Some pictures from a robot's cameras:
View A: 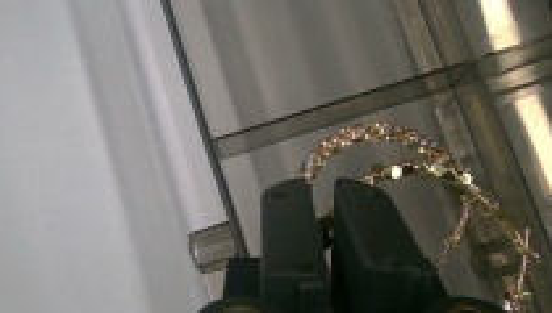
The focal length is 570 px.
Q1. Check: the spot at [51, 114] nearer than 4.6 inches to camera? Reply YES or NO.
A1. NO.

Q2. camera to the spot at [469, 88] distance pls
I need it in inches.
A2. Around 6.4 inches.

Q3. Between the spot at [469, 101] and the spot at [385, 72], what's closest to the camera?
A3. The spot at [469, 101] is nearer.

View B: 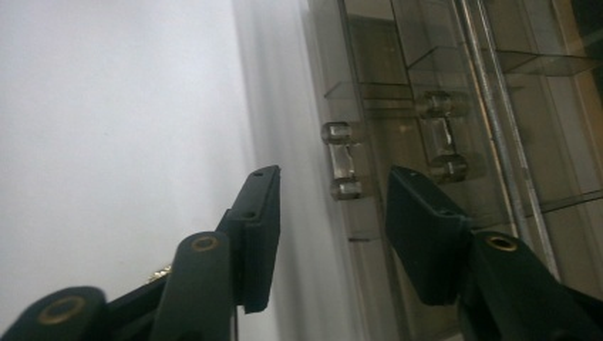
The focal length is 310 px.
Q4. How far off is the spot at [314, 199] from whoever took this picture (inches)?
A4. Roughly 7.4 inches.

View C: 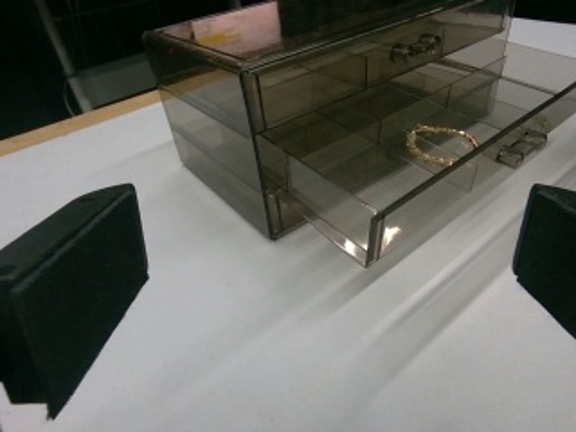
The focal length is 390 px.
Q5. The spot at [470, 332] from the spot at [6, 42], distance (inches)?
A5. About 73.1 inches apart.

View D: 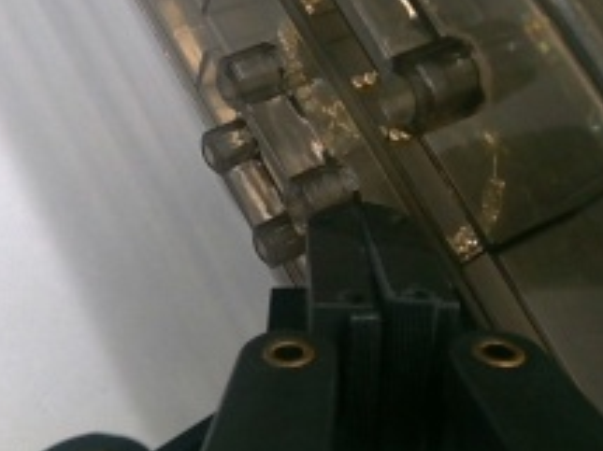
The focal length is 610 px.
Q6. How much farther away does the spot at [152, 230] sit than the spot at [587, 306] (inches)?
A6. The spot at [152, 230] is farther by 3.0 inches.

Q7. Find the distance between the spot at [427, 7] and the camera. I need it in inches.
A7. It's roughly 3.3 inches from the lens.

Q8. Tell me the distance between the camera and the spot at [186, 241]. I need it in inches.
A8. The spot at [186, 241] sits about 6.0 inches away.

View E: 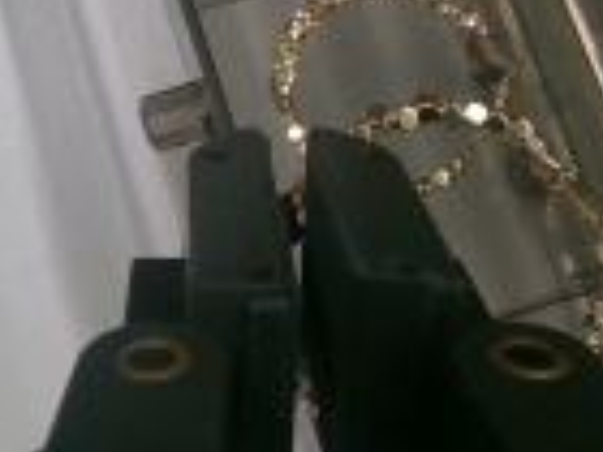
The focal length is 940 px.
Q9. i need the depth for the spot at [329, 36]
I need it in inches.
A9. That's 8.6 inches.

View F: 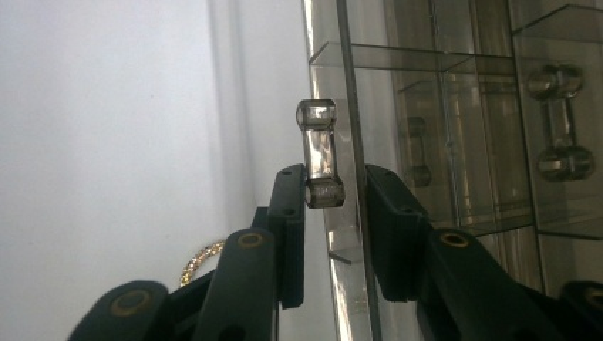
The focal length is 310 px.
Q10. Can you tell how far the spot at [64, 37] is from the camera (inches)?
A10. Looks like 5.1 inches.

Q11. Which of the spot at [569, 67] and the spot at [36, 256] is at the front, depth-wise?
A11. Looks like the spot at [569, 67].

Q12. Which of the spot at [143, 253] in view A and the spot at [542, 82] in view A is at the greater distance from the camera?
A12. Looks like the spot at [143, 253] in view A.

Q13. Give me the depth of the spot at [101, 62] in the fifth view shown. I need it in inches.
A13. Somewhere near 8.1 inches.

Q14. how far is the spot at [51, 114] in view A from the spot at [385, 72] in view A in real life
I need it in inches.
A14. 4.3 inches

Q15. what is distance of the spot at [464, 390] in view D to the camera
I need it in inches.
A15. Estimated at 2.5 inches.

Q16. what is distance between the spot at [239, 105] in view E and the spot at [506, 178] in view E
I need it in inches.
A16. Roughly 2.5 inches in a straight line.

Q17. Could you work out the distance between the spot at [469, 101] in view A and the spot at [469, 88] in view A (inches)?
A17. 0.2 inches or so.

